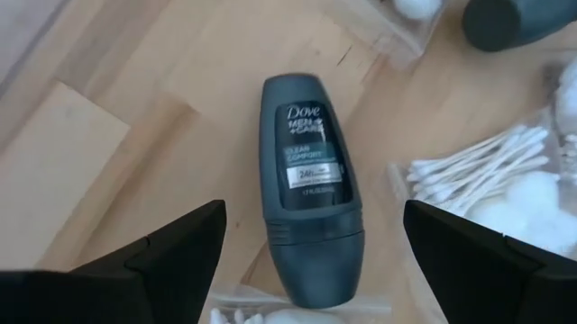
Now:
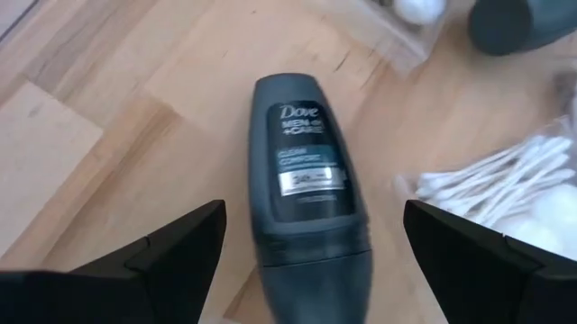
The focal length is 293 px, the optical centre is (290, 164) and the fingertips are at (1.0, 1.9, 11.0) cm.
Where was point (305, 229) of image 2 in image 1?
[308, 216]
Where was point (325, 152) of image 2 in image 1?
[326, 149]
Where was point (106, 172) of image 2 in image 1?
[134, 164]
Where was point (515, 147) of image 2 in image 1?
[498, 135]
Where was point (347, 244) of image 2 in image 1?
[343, 227]
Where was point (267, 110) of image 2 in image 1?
[275, 110]
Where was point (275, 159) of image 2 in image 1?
[283, 155]
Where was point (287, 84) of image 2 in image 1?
[292, 85]
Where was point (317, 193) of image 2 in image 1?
[319, 186]
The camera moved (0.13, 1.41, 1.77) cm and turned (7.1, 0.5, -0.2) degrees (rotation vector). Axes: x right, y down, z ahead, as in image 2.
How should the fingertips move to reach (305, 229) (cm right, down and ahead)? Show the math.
In image 1: (308, 216)
Lens distortion: small
With the camera's turn undone = (308, 216) rotated by (-7.1, -0.5, 0.2) degrees = (306, 255)
Parallax in y = 255 - 229 = 26 px
Pixels from centre = 255 - 164 = 91 px
Depth = (focal length * move down - pixels from centre * move ahead) / parallax = (293 * 1.41 - 91 * 1.77) / 26 = (413.13 - 161.07) / 26 = 252.06 / 26 = 9.7 cm
Right of the camera = (x - centre x) * depth / focal length = (305 - 290) * 9.7 / 293 = 0.5 cm
Down from the camera = (y - centre y) * depth / focal length = (229 - 164) * 9.7 / 293 = 2.2 cm
From the fingertips = (right, down, depth) - fingertips = (0.5, 2.2, 9.7) - (1.0, 1.9, 11.0) = (-0.5, 0.3, -1.3) cm
Between the fingers? yes
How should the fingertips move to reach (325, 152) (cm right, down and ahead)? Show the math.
In image 1: (326, 149)
Lens distortion: small
With the camera's turn undone = (326, 149) rotated by (-7.1, -0.5, 0.2) degrees = (323, 185)
Parallax in y = 185 - 152 = 33 px
Pixels from centre = 185 - 164 = 21 px
Depth = (focal length * move down - pixels from centre * move ahead) / parallax = (293 * 1.41 - 21 * 1.77) / 33 = (413.13 - 37.17) / 33 = 375.96 / 33 = 11.4 cm
Right of the camera = (x - centre x) * depth / focal length = (325 - 290) * 11.4 / 293 = 1.4 cm
Down from the camera = (y - centre y) * depth / focal length = (152 - 164) * 11.4 / 293 = -0.5 cm
From the fingertips = (right, down, depth) - fingertips = (1.4, -0.5, 11.4) - (1.0, 1.9, 11.0) = (0.4, -2.4, 0.4) cm
Between the fingers? no
